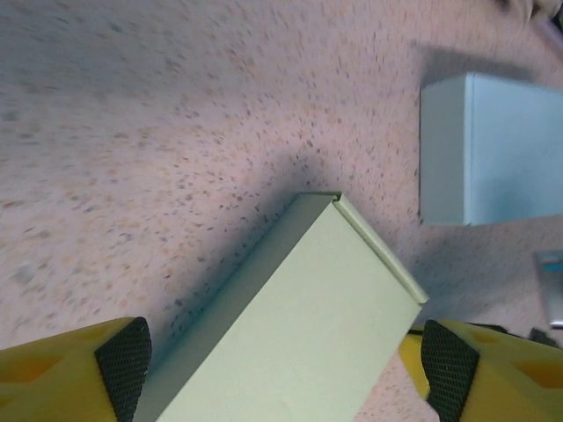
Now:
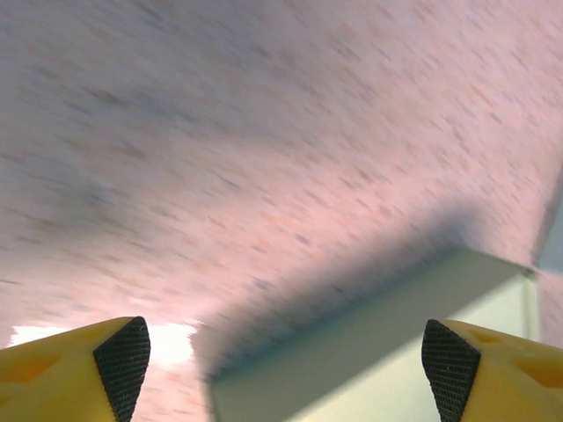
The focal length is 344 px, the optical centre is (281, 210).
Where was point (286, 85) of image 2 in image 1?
[149, 153]
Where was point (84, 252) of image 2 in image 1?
[27, 317]
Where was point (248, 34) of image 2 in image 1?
[107, 127]
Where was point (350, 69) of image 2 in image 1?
[198, 126]
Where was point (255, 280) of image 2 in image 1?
[173, 300]
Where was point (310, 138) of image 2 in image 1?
[183, 184]
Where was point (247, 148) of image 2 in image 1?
[133, 206]
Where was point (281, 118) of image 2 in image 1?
[153, 177]
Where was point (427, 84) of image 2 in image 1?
[268, 116]
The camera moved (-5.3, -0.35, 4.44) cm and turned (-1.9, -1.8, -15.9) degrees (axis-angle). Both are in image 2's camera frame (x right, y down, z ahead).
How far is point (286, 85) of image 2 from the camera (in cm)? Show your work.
Same point in image 1: (149, 153)
Lens distortion: small
Corrected for the turn = (149, 153) rotated by (1.9, 1.8, 15.9) degrees = (182, 110)
Shift in x = 182 - 286 = -104 px
Pixels from centre = 182 - 281 = -99 px
Depth = (focal length * move right - pixels from centre * move ahead) / shift = (344 * (-5.3) - (-99) * 4.44) / (-104) = (-1823.2 - (-439.56)) / (-104) = -1383.64 / (-104) = 13.3 cm
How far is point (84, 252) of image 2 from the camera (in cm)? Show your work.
Same point in image 1: (27, 317)
Lens distortion: small
Corrected for the turn = (27, 317) rotated by (1.9, 1.8, 15.9) degrees = (27, 233)
Shift in x = 27 - 84 = -57 px
Pixels from centre = 27 - 281 = -254 px
Depth = (focal length * move right - pixels from centre * move ahead) / shift = (344 * (-5.3) - (-254) * 4.44) / (-57) = (-1823.2 - (-1127.76)) / (-57) = -695.44 / (-57) = 12.2 cm
